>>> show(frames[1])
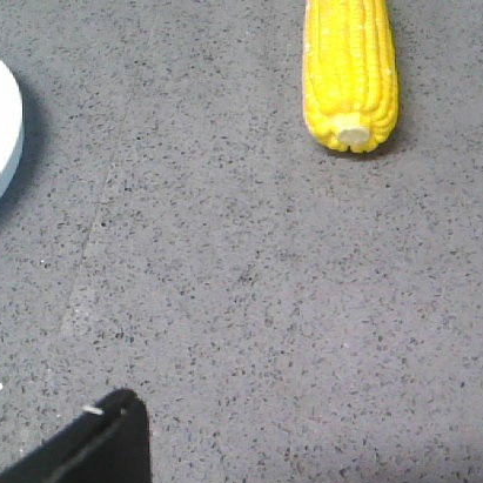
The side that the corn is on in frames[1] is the right.
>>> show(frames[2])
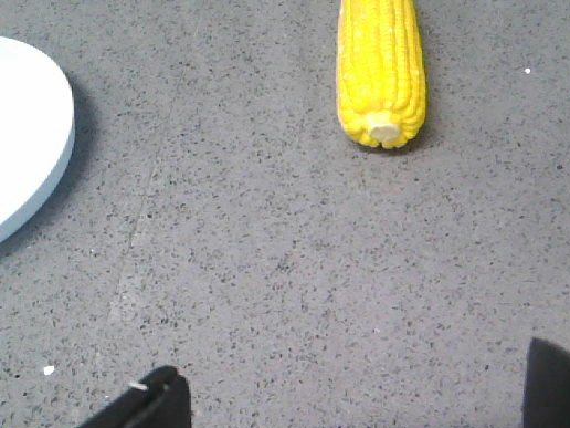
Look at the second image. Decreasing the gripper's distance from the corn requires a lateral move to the right.
